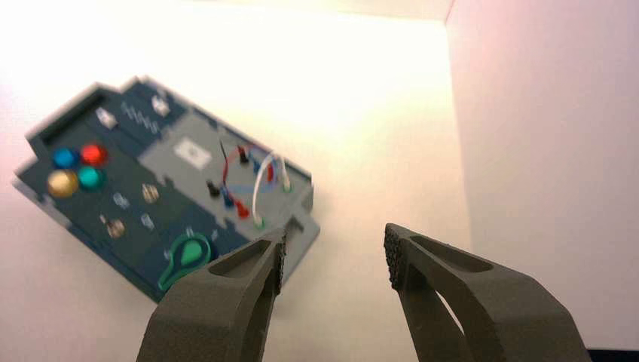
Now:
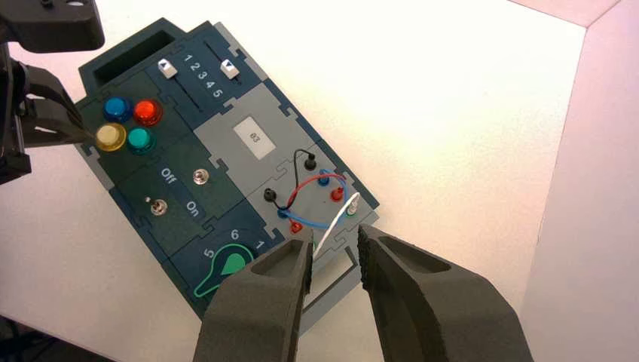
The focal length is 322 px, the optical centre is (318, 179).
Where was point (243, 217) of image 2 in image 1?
[193, 216]
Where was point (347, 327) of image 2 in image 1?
[321, 304]
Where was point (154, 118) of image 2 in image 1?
[100, 158]
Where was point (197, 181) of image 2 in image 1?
[147, 199]
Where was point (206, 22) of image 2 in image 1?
[134, 76]
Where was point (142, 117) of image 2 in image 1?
[89, 160]
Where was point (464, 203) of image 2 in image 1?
[393, 169]
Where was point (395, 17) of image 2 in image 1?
[296, 48]
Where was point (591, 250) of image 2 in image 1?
[495, 165]
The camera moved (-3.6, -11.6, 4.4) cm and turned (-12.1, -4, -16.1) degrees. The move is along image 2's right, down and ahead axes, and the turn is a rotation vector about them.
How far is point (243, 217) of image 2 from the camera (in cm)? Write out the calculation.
In image 1: (193, 216)
Lens distortion: small
With the camera's turn undone = (193, 216) rotated by (12.1, 4, 16.1) degrees = (221, 116)
Disparity in y = 116 − 217 = -101 px
Pixels from centre = 116 − 179 = -63 px
Depth = (focal length × move down − pixels from centre × move ahead) / disparity = (322 × (-11.6) − (-63) × 4.4) / (-101) = (-3735.2 − (-277.2)) / (-101) = -3458 / (-101) = 34.2 cm
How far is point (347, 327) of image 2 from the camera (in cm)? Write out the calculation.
In image 1: (321, 304)
Lens distortion: small
With the camera's turn undone = (321, 304) rotated by (12.1, 4, 16.1) degrees = (319, 231)
Disparity in y = 231 − 327 = -96 px
Pixels from centre = 231 − 179 = 52 px
Depth = (focal length × move down − pixels from centre × move ahead) / disparity = (322 × (-11.6) − 52 × 4.4) / (-96) = (-3735.2 − 228.8) / (-96) = -3964 / (-96) = 41.3 cm
